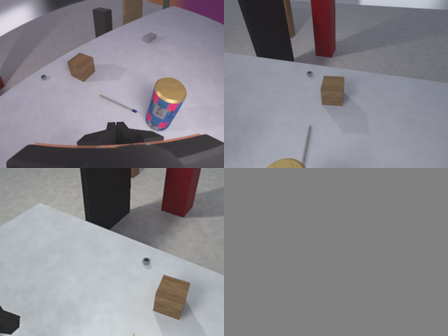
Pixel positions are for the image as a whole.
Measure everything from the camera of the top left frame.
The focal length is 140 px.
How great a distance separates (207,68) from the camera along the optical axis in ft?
1.541

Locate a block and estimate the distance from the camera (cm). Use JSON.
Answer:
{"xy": [149, 37], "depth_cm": 59.0}

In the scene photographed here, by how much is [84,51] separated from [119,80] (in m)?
0.228

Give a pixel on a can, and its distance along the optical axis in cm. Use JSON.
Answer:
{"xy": [165, 103], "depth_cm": 23.6}

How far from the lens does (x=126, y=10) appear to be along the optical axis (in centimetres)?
227.5

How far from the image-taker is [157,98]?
0.809 feet

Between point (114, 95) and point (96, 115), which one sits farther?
point (114, 95)

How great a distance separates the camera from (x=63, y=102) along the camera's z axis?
0.388 m

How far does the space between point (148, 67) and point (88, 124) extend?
286 mm

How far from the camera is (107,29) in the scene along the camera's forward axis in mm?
1916

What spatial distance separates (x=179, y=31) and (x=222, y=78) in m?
0.383

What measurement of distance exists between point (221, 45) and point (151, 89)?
0.593m

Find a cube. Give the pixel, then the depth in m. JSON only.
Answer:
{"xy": [81, 66], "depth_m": 0.402}

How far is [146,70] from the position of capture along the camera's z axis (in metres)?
0.471

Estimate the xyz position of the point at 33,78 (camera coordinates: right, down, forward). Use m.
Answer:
(-0.291, -0.020, 0.465)

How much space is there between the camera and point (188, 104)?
1.187 feet

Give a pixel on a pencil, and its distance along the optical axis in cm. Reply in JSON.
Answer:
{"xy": [118, 103], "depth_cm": 37.0}

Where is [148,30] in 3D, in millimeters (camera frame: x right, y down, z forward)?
(197, -290, 702)

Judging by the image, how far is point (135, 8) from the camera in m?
2.410

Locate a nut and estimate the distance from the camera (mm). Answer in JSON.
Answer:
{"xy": [43, 77], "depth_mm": 465}
